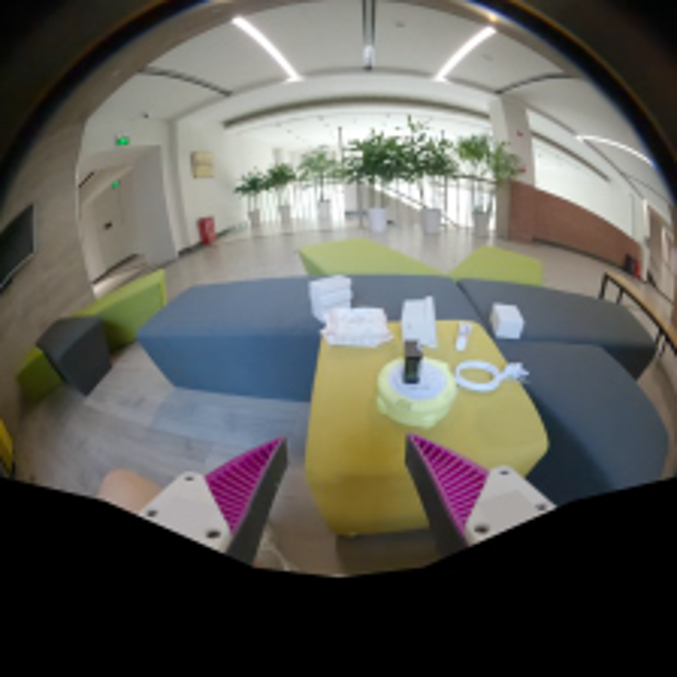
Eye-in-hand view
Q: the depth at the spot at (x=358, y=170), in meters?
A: 3.546 m
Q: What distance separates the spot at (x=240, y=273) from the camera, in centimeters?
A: 273.4 cm
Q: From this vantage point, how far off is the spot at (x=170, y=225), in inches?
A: 147.9 in
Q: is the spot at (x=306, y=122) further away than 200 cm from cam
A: yes
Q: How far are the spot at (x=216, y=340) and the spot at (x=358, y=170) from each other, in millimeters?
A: 3854 mm
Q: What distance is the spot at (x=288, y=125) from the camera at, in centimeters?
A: 517.9 cm
